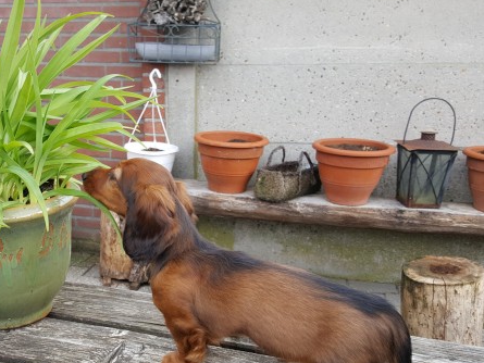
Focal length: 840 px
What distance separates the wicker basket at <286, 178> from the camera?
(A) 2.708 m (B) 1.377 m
(A)
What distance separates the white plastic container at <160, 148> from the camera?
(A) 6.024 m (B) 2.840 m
(B)
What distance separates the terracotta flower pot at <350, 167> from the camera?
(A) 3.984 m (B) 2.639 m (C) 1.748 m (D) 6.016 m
(B)
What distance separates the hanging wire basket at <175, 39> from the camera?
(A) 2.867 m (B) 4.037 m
(A)
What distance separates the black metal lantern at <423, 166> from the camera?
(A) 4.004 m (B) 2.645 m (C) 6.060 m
(B)
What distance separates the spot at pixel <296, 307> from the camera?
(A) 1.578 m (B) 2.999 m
(A)
